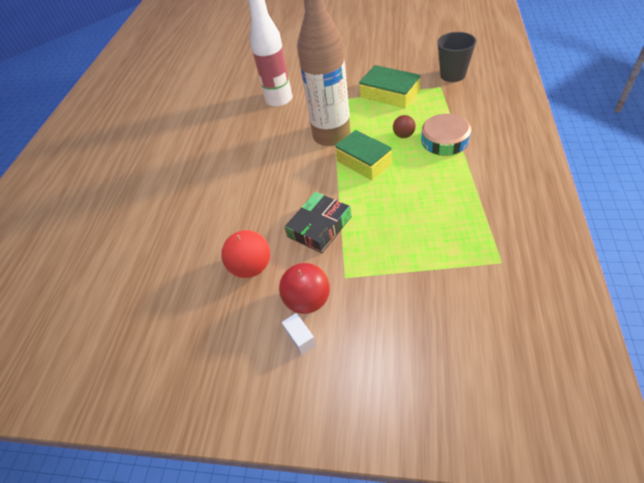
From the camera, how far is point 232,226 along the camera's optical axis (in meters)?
0.76

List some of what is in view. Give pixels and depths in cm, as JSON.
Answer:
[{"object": "cup", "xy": [455, 59], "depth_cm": 88.5}, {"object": "block", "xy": [299, 334], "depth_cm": 58.3}, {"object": "can", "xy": [445, 134], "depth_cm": 78.0}, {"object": "ball", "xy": [404, 126], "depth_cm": 80.9}]

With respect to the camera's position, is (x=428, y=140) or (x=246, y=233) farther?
(x=428, y=140)

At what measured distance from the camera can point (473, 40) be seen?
0.89 m

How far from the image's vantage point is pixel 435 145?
78.1 centimetres

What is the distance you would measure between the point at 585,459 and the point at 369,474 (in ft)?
0.76

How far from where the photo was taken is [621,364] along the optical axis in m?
0.54

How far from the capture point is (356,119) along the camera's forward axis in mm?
896

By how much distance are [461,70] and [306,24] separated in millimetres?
375

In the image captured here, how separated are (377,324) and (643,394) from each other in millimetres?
1194

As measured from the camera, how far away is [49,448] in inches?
57.30

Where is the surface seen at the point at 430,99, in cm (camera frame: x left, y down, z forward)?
(-22.0, -28.8, 90.6)

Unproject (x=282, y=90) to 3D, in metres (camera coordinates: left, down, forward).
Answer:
(0.082, -0.316, 0.936)

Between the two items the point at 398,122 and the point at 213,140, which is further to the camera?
the point at 213,140

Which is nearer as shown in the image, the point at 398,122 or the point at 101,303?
the point at 101,303

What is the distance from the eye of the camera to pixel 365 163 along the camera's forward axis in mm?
760

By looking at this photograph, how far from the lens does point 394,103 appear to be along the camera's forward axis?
902 mm

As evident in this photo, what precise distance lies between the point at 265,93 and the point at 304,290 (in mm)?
531
